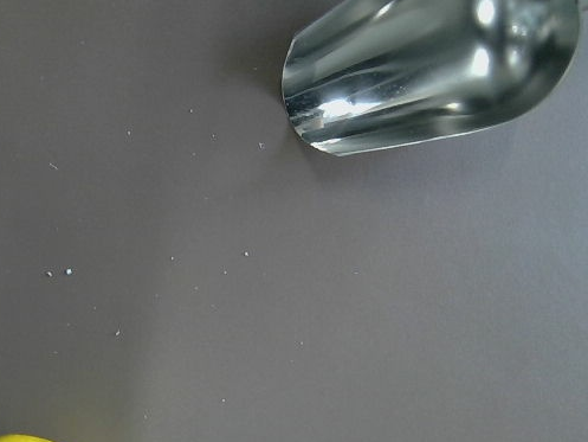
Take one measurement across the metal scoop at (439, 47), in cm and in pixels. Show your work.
Actual size ~ 15.1 cm
Edges: (283, 74), (578, 24)
Size in the image = sqrt((578 - 283)**2 + (74 - 24)**2) = 299 px
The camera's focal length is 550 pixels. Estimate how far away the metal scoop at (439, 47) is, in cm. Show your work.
Distance from the camera = focal length * actual size / size in the image = 550 * 15.1 / 299 = 27.8 cm
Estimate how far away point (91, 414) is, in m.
0.325
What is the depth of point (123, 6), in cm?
31.3
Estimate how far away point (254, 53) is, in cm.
31.6
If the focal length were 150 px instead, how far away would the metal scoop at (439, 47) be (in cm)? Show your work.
Distance from the camera = focal length * actual size / size in the image = 150 * 15.1 / 299 = 7.6 cm
